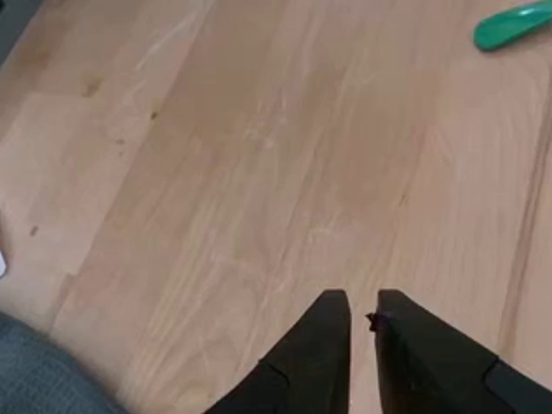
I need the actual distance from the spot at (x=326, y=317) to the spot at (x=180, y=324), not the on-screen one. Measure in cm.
16.6
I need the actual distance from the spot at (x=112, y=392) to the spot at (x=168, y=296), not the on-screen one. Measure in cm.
4.6
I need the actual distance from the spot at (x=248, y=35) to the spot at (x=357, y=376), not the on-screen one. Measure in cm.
19.8
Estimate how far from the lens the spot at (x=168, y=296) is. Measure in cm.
25.4
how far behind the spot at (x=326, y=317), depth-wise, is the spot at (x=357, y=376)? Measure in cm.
12.3
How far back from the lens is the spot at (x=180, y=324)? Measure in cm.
24.6
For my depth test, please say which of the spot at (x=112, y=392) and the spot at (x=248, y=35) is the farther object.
spot at (x=248, y=35)
